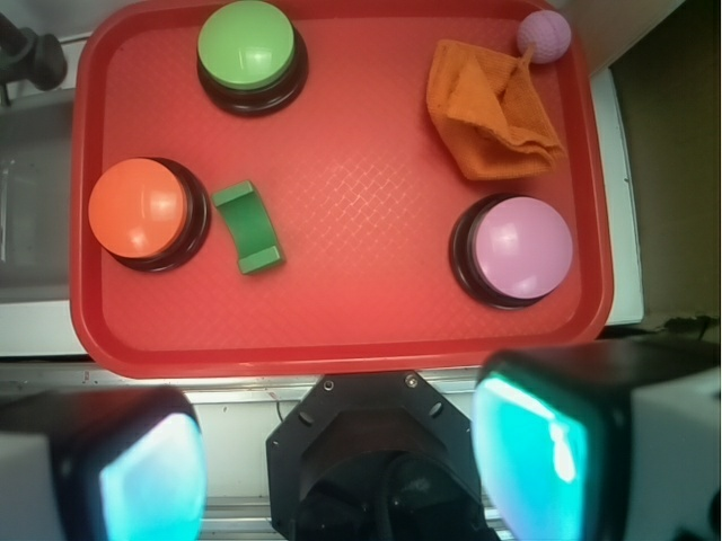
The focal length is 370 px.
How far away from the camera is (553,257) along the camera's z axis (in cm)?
25.1

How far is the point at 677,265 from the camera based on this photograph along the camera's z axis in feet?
0.864

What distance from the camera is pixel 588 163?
277 millimetres

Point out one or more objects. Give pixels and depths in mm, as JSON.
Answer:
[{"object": "orange button", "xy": [141, 209], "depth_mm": 246}]

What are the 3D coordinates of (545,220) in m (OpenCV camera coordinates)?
(0.140, -0.038, 0.252)

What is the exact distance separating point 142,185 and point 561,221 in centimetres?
29.1

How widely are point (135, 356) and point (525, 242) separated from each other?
291 millimetres

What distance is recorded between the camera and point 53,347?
11.08 inches

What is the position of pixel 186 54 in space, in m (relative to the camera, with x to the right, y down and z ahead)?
(-0.126, -0.178, 0.287)

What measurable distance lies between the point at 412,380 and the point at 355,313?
0.063 metres

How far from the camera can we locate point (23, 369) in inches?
11.00

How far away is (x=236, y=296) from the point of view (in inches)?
10.92

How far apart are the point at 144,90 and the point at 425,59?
226mm

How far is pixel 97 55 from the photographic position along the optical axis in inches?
10.79

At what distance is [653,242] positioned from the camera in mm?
283

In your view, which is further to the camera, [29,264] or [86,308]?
[29,264]
